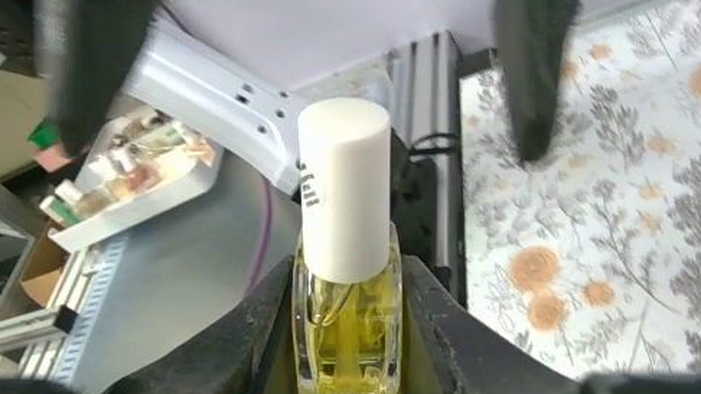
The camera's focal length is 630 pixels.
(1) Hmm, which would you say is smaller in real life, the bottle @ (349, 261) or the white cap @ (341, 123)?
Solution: the white cap
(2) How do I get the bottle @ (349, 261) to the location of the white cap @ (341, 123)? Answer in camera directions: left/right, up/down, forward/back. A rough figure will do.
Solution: 0 cm left, then 2 cm up, then 1 cm back
